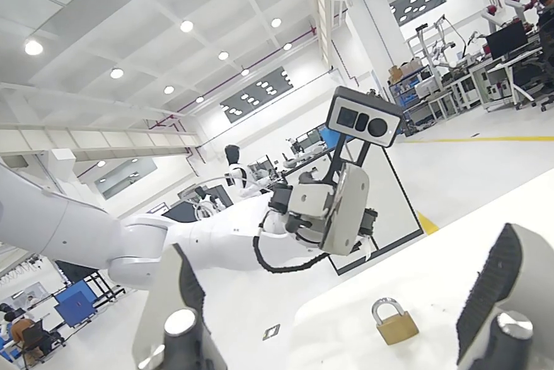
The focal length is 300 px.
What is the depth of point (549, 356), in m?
0.070
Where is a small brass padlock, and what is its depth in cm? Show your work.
Pixel: (396, 322)
Edges: (376, 328), (407, 311)
Apparent span = √((407 - 376)² + (328 - 311)²) = 35 px
Physical span ≈ 4.4 cm
Distance from the camera = focal length × physical span / apparent span = 300 × 4.4 / 35 = 37.7 cm
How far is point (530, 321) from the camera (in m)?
0.073
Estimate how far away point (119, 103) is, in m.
5.110
